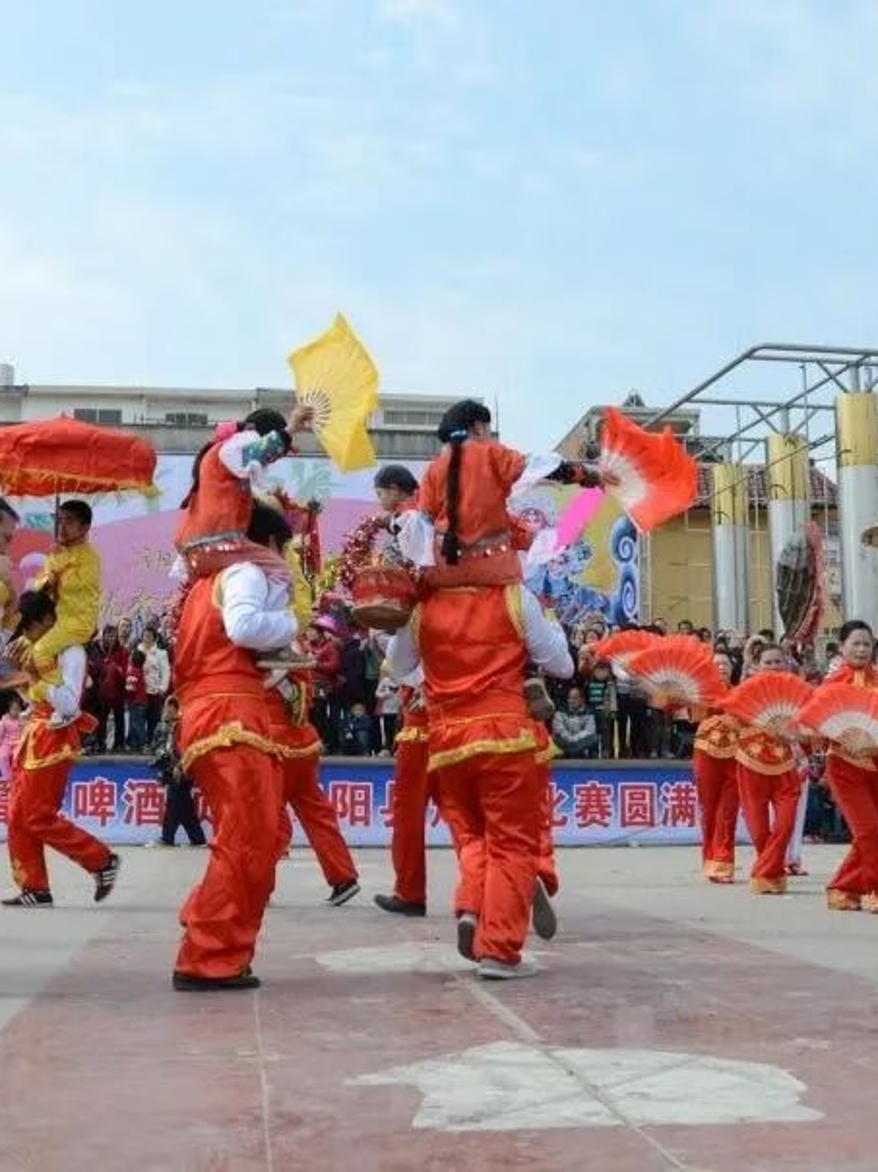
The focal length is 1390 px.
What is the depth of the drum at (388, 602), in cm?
488.3
